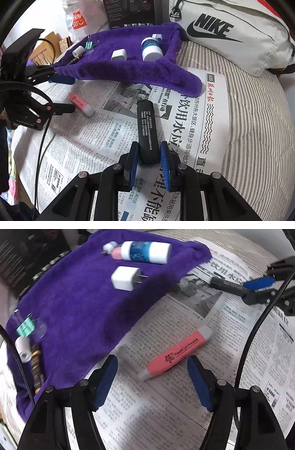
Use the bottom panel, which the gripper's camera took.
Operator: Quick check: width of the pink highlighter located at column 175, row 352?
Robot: 0.7 inches
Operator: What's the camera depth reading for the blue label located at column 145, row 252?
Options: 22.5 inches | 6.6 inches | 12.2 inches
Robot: 6.6 inches
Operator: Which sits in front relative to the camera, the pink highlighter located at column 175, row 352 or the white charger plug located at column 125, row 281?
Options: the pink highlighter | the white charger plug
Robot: the pink highlighter
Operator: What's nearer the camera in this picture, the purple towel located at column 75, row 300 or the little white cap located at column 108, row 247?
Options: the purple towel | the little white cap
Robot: the purple towel
